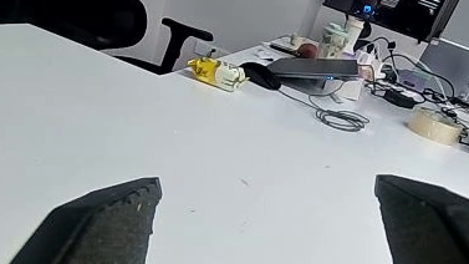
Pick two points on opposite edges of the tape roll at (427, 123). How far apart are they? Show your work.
Actual size ≈ 11.2 cm
Opposite edges: (412, 117), (459, 135)
Size in pixels = sqrt((459 - 412)^2 + (135 - 117)^2) = 50 px
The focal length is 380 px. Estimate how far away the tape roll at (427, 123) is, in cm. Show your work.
Distance = focal length * actual size / size in pixels = 380 * 11.2 / 50 = 85.1 cm
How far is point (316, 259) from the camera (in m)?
0.32
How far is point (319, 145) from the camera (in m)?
0.58
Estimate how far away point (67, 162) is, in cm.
32.2
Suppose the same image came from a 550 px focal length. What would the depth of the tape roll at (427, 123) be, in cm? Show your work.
Distance = focal length * actual size / size in pixels = 550 * 11.2 / 50 = 123.2 cm
